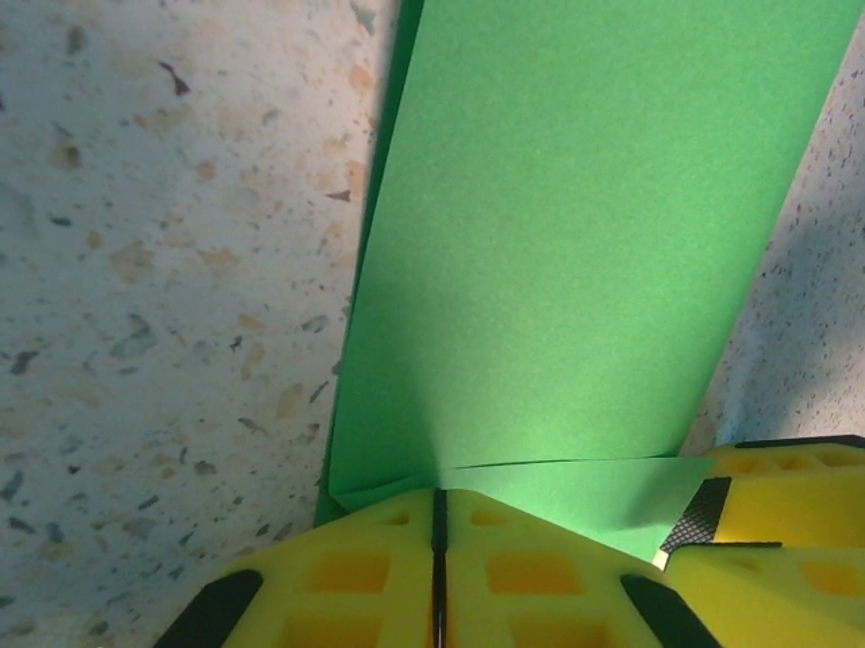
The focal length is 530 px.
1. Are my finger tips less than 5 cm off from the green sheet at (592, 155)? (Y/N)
N
